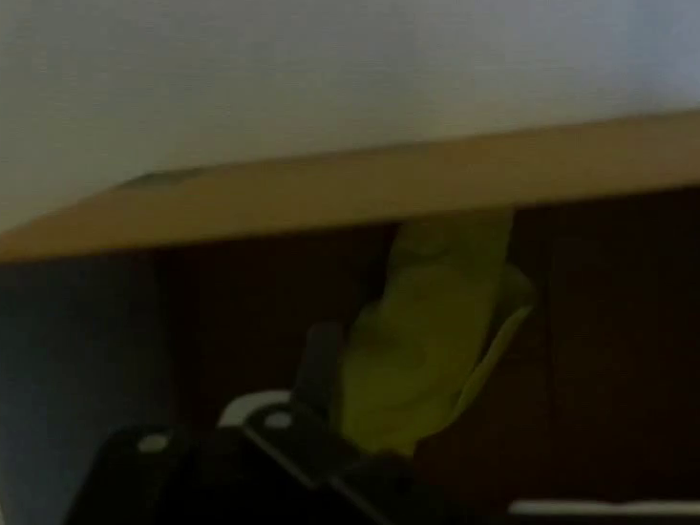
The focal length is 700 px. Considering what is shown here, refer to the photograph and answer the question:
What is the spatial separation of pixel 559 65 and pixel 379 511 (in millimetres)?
467

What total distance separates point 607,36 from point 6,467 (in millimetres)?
450

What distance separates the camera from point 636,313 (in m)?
0.48

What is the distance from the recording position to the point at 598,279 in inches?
18.71

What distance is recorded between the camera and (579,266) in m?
0.47

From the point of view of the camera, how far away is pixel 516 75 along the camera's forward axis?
1.630ft

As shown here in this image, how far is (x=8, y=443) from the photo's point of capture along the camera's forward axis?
296 mm

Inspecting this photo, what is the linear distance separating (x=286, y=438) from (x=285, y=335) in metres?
0.36

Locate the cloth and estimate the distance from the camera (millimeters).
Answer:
[426, 345], 460 millimeters

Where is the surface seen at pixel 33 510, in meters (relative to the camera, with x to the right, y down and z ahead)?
(-0.133, 0.105, 0.308)

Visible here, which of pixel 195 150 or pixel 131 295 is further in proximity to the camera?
pixel 195 150

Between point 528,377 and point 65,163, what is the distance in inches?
14.18

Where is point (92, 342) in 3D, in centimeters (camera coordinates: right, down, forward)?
(-13.0, 4.0, 36.5)

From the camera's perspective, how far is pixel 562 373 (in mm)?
490

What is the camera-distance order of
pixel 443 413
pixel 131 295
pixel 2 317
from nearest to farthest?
pixel 2 317 → pixel 131 295 → pixel 443 413

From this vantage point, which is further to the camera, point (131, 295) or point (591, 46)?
point (591, 46)

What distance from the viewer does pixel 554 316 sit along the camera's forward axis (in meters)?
0.48

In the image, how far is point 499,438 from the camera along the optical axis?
0.50m
